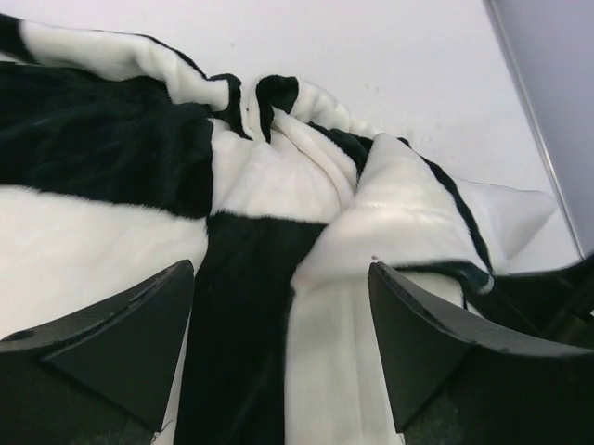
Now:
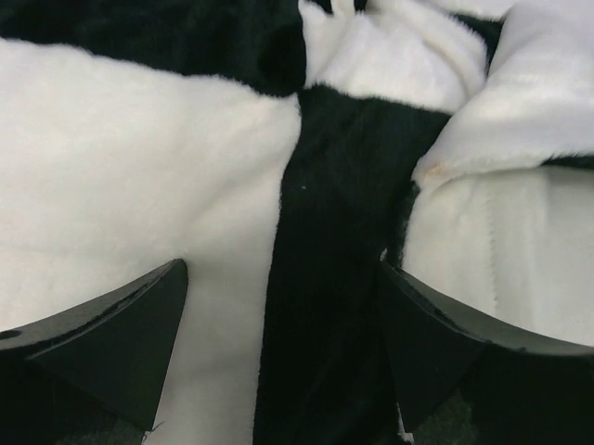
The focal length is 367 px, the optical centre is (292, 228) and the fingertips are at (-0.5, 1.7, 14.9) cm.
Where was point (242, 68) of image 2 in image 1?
[163, 195]
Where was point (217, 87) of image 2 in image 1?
[141, 213]
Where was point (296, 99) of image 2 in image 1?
[205, 222]
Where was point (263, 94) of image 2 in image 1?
[179, 216]
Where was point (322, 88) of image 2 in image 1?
[223, 214]
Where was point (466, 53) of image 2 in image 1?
[341, 173]
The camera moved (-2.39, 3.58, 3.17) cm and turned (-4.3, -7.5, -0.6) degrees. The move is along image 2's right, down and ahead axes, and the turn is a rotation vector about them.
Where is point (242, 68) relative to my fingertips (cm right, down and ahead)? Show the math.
Match in image 1: (163, 195)
Lens distortion: small
Corrected for the turn = (163, 195) rotated by (4.3, 7.5, 0.6) degrees = (214, 168)
Shift in y = 168 - 68 = 100 px
Pixels from centre = 168 - 228 = -60 px
Depth = (focal length * move down - pixels from centre * move ahead) / shift = (367 * 3.58 - (-60) * 3.17) / 100 = (1313.86 - (-190.2)) / 100 = 1504.06 / 100 = 15.0 cm
Right of the camera = (x - centre x) * depth / focal length = (242 - 292) * 15.0 / 367 = -2.0 cm
Down from the camera = (y - centre y) * depth / focal length = (68 - 228) * 15.0 / 367 = -6.5 cm
Offset = (right, down, depth) - fingertips = (-2.0, -6.5, 15.0) - (-0.5, 1.7, 14.9) = (-1.5, -8.2, 0.1) cm
Between the fingers? no
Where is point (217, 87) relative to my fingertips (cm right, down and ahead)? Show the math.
Match in image 1: (141, 213)
Lens distortion: small
Corrected for the turn = (141, 213) rotated by (4.3, 7.5, 0.6) degrees = (194, 185)
Shift in y = 185 - 87 = 98 px
Pixels from centre = 185 - 228 = -43 px
Depth = (focal length * move down - pixels from centre * move ahead) / shift = (367 * 3.58 - (-43) * 3.17) / 98 = (1313.86 - (-136.31)) / 98 = 1450.17 / 98 = 14.8 cm
Right of the camera = (x - centre x) * depth / focal length = (217 - 292) * 14.8 / 367 = -3.0 cm
Down from the camera = (y - centre y) * depth / focal length = (87 - 228) * 14.8 / 367 = -5.7 cm
Offset = (right, down, depth) - fingertips = (-3.0, -5.7, 14.8) - (-0.5, 1.7, 14.9) = (-2.5, -7.4, -0.1) cm
Between the fingers? no
